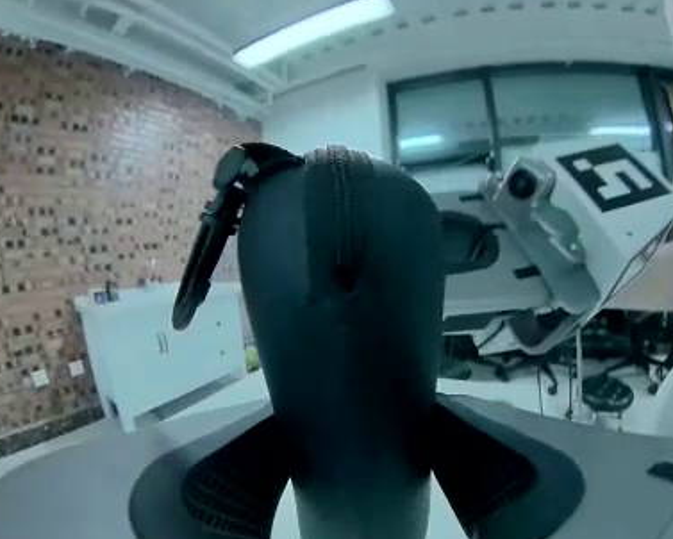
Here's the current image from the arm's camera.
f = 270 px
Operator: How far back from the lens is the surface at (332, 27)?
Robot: 1.4 m
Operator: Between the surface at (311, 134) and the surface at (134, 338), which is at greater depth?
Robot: the surface at (311, 134)
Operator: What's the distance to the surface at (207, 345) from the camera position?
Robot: 1.7 m
